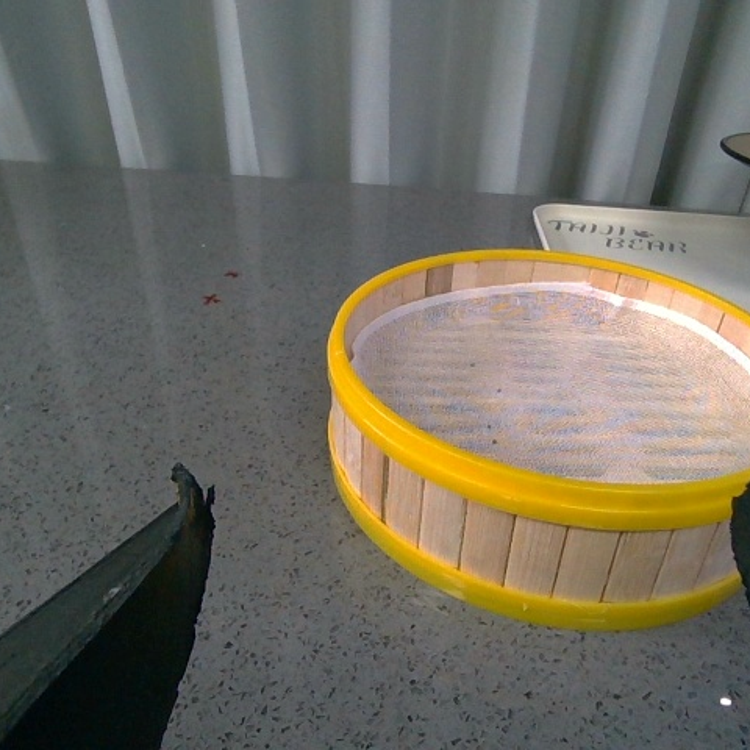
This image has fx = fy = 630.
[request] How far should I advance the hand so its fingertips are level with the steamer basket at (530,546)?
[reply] 3.2 in
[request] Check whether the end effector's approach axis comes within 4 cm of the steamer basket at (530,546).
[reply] no
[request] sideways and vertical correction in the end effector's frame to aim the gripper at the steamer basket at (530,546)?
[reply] 1.3 in to the right and 3.4 in down
